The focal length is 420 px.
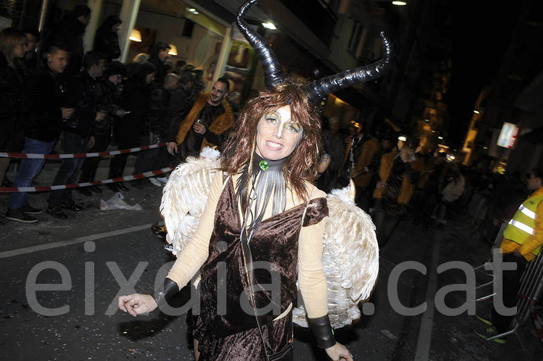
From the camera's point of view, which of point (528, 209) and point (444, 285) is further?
point (444, 285)

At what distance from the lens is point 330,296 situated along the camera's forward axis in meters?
2.40

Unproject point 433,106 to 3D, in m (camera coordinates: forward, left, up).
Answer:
(49.97, -19.39, 8.81)

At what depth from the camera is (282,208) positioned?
1980mm

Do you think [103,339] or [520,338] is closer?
[103,339]

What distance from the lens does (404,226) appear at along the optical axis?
40.1 feet

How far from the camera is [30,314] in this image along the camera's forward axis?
11.4ft

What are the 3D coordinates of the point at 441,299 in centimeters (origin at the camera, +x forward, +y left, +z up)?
(651, -266, -185)

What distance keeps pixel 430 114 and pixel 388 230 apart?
148 feet

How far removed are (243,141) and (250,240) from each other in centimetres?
50

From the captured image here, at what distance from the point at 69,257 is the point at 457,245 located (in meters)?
10.2

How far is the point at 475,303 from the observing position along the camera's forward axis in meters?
6.77

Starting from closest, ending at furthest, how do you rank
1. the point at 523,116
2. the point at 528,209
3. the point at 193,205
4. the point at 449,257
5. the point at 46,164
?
1. the point at 193,205
2. the point at 528,209
3. the point at 46,164
4. the point at 449,257
5. the point at 523,116

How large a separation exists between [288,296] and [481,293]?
6.74 metres

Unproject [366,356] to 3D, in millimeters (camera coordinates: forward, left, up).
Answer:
(4250, -968, -1794)

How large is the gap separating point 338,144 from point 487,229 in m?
6.29

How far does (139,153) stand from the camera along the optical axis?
807 centimetres

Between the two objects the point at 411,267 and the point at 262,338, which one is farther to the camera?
the point at 411,267

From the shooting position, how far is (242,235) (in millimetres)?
1932

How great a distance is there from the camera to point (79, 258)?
465 centimetres

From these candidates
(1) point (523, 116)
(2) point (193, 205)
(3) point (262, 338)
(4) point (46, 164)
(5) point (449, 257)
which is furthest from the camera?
(1) point (523, 116)

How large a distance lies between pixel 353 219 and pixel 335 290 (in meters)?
0.45

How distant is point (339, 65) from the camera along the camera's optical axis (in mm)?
21359
